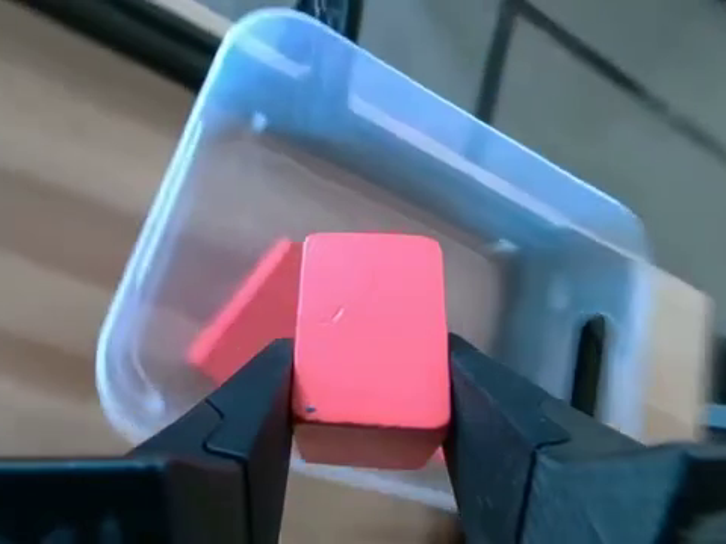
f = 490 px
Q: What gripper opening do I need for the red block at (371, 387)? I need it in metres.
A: 0.028
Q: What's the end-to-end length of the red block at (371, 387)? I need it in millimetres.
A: 48
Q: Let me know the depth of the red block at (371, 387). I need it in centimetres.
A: 8.8
